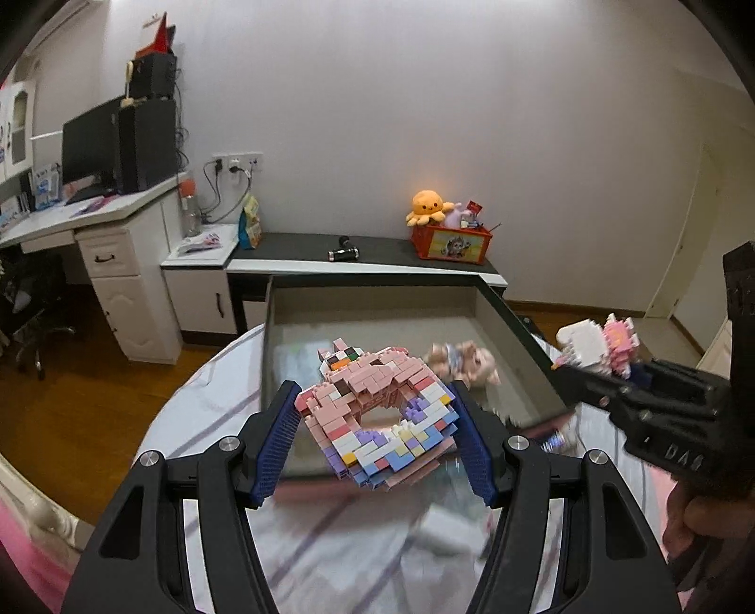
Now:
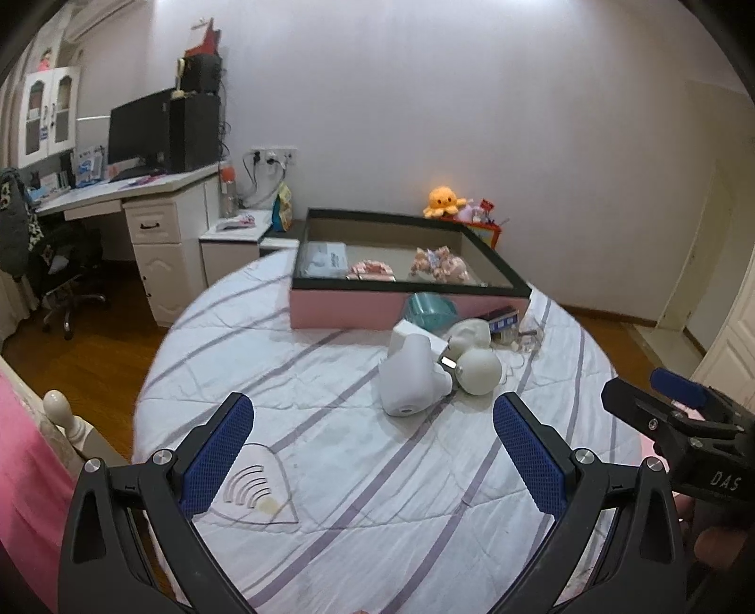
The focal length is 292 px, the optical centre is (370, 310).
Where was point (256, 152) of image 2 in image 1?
[218, 160]
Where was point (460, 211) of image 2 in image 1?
[447, 216]
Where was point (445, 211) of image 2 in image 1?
[430, 218]
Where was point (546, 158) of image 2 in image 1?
[537, 154]
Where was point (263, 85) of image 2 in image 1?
[222, 84]
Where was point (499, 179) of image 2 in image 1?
[487, 178]
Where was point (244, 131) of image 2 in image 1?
[203, 136]
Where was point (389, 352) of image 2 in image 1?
[410, 537]
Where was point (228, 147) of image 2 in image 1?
[186, 156]
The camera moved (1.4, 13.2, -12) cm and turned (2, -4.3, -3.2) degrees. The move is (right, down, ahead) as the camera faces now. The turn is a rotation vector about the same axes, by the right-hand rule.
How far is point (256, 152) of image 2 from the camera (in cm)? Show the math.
Match in image 1: (218, 160)
Lens distortion: too large to triangulate
Depth by eye ≈ 124.6 cm
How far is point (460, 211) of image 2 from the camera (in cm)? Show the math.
Match in image 1: (447, 216)
Lens distortion: too large to triangulate
Depth by eye ≈ 128.7 cm
